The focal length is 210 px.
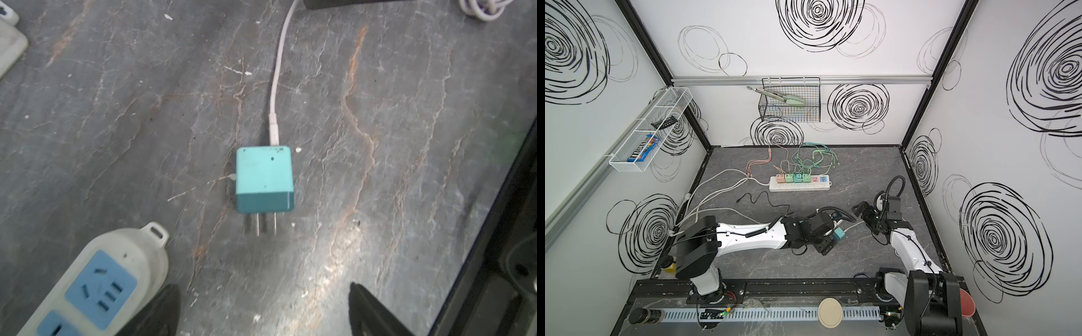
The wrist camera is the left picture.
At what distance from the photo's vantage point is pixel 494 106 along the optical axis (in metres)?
0.194

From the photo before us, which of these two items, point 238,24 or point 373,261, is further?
point 238,24

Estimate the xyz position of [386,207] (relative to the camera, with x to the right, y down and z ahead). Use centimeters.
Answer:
(9.7, 3.0, 17.7)

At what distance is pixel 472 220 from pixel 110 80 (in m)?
0.325

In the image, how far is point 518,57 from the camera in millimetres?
203

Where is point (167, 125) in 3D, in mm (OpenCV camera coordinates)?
(-86, -34, 181)

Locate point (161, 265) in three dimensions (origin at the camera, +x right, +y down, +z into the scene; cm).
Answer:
(-7.6, 6.5, 15.0)

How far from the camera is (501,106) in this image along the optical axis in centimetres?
19.5

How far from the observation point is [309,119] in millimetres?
186

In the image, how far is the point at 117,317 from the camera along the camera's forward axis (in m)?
0.131

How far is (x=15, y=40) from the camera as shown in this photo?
0.575 feet

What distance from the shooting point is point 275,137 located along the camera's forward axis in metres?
0.180

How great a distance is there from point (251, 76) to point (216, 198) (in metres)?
0.103

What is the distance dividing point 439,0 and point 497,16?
0.187ft

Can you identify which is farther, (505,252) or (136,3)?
(136,3)

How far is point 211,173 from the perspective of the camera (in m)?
0.176

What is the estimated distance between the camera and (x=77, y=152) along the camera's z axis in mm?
174

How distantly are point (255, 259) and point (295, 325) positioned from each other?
0.177 ft

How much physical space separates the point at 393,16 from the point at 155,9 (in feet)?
0.730

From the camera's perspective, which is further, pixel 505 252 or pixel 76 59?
pixel 76 59

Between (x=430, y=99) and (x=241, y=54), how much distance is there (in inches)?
6.78
